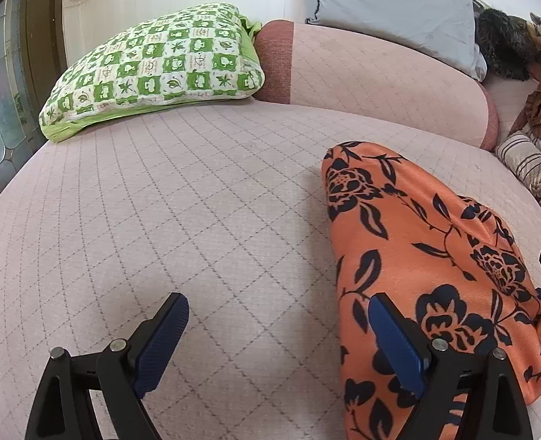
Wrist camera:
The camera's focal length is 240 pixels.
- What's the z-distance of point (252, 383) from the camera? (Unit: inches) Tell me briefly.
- It's 5.1 inches away.
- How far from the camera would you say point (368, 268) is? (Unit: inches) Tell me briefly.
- 5.3 inches from the camera.
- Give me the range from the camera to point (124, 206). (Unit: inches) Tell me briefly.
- I'd estimate 9.3 inches.
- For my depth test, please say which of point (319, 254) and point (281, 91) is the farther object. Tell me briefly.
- The farther one is point (281, 91).
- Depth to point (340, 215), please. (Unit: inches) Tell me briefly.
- The depth is 6.9 inches.
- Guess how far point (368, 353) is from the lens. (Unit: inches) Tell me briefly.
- It's about 4.2 inches away.
